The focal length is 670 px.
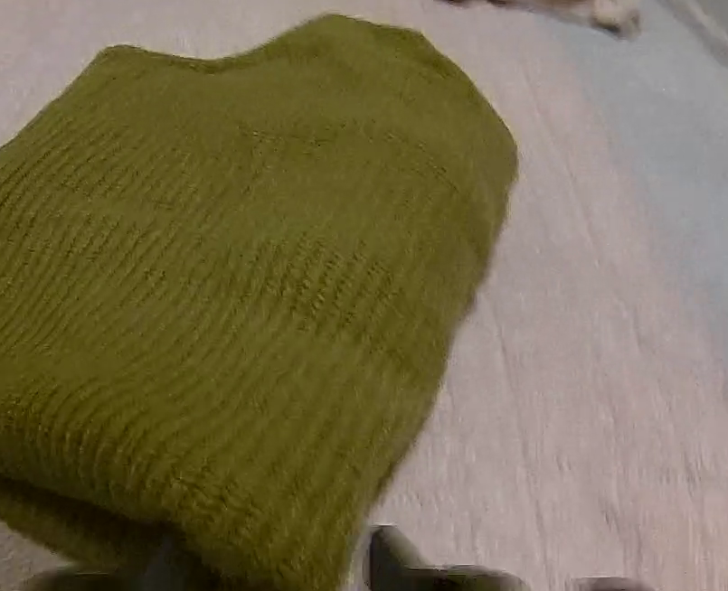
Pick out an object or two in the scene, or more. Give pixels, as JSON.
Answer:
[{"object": "pale pink bedspread", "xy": [591, 387]}, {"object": "olive-green ribbed knit sweater", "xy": [203, 259]}]

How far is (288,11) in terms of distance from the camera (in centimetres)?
52.2

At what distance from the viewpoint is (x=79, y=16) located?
475mm

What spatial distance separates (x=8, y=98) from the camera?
0.382 m

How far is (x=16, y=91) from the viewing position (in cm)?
39.0

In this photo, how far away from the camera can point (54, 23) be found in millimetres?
463
